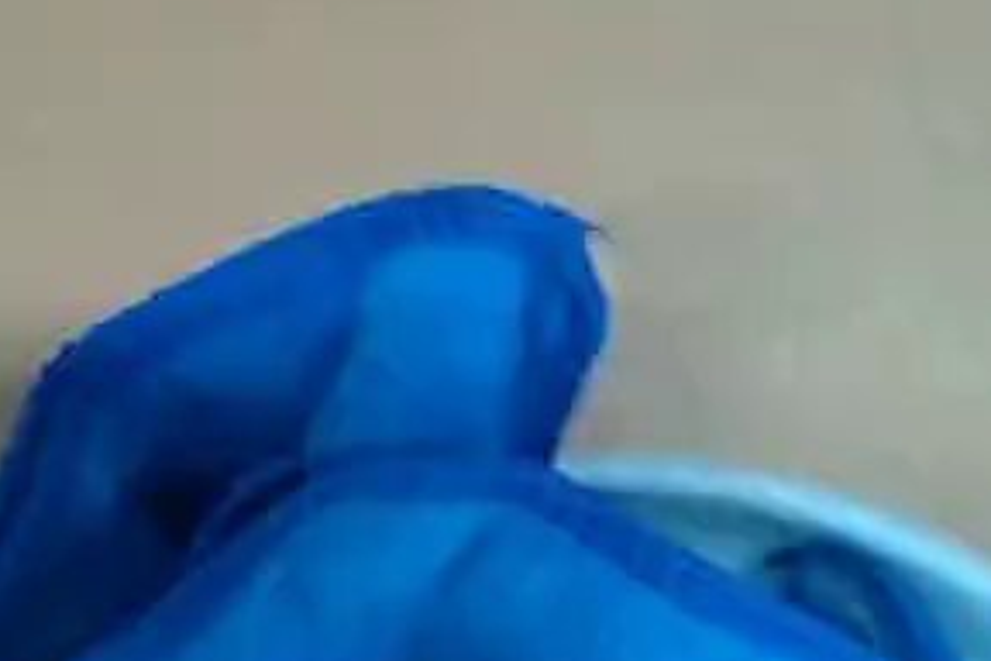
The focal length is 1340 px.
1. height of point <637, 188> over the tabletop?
0 mm
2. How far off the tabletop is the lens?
190 mm
